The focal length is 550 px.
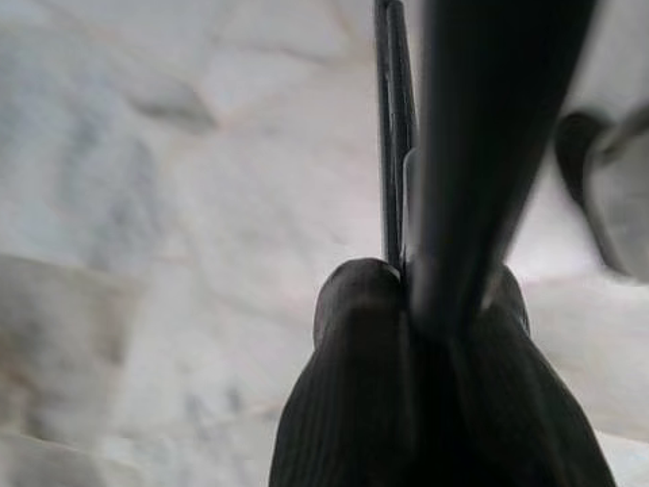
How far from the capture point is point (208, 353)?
81.3 centimetres

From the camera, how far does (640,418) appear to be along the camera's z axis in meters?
0.63

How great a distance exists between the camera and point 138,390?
874mm

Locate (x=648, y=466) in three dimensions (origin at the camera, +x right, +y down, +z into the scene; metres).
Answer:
(0.395, 0.273, 0.640)

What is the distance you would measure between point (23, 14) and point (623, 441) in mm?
973

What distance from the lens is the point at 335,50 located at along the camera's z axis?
622 mm

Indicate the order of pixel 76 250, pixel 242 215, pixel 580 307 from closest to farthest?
pixel 580 307, pixel 242 215, pixel 76 250

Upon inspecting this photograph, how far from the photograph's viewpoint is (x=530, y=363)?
62 mm

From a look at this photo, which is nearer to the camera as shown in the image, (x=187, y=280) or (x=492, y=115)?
(x=492, y=115)

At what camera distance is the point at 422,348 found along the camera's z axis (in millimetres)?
67

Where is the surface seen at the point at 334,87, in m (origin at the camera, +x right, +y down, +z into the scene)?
(0.012, -0.180, 0.633)

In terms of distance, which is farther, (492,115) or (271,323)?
(271,323)

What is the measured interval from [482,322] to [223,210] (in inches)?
26.42

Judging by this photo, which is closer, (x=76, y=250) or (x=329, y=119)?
(x=329, y=119)

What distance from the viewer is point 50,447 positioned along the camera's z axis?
955mm

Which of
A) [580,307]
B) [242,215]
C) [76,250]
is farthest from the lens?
[76,250]

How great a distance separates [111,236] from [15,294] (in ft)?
0.70

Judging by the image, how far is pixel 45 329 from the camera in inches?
35.30

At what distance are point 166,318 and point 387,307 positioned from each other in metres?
0.79

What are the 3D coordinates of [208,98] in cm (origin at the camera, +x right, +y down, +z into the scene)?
(-14.0, -17.7, 68.3)

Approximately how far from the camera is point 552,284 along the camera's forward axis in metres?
0.61

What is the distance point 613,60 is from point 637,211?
15.09 inches

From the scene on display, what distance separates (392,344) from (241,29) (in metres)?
0.65
